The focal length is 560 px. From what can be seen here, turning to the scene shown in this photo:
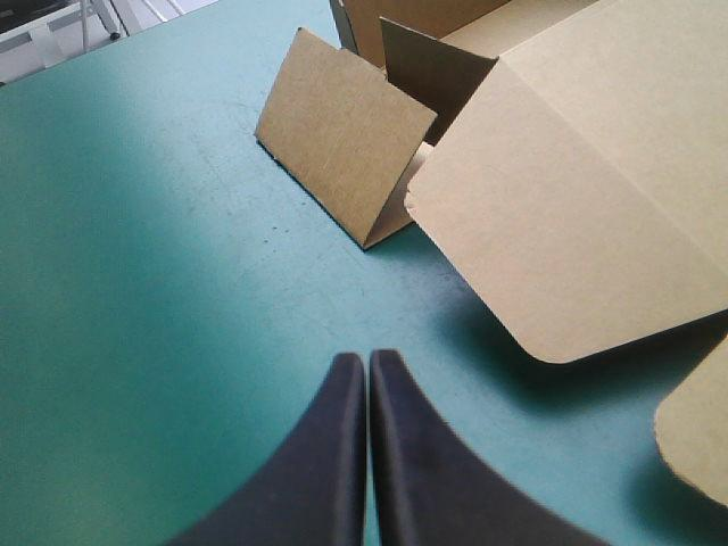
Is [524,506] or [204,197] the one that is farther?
[204,197]

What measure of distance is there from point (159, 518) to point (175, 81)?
17.30 inches

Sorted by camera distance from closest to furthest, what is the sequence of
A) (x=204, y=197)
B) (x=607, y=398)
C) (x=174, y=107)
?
(x=607, y=398)
(x=204, y=197)
(x=174, y=107)

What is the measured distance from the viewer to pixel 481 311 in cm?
32.7

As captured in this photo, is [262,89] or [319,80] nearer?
[319,80]

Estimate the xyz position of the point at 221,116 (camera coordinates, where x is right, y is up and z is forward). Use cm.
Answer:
(-12.9, 11.9, 52.3)

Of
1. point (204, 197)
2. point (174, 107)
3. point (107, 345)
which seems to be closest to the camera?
point (107, 345)

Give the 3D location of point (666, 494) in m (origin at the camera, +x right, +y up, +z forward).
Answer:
(0.133, -0.109, 0.247)

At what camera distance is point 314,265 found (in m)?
0.377

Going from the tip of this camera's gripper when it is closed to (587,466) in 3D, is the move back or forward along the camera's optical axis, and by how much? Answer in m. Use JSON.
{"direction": "forward", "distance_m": 0.141}

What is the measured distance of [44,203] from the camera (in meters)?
0.486

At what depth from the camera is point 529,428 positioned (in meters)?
0.277

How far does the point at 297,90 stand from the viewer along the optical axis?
0.455 metres

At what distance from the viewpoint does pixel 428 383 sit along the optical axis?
0.304m

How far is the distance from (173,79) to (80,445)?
0.395 m

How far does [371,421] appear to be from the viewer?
0.338 feet

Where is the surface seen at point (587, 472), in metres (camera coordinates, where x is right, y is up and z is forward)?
(0.104, -0.104, 0.259)

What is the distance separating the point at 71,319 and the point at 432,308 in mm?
247

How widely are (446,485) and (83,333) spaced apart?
0.365 meters

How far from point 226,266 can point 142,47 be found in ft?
1.290

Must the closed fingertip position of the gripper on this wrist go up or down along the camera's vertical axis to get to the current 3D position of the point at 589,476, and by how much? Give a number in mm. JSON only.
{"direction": "down", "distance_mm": 74}

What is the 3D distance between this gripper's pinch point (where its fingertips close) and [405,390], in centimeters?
2.4

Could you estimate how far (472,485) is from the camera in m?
0.070

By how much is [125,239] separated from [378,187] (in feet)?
0.666

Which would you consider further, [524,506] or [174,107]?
[174,107]

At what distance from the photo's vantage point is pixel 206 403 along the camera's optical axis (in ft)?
1.059

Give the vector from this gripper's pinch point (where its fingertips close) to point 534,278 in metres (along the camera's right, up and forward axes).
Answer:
(0.082, 0.015, 0.152)
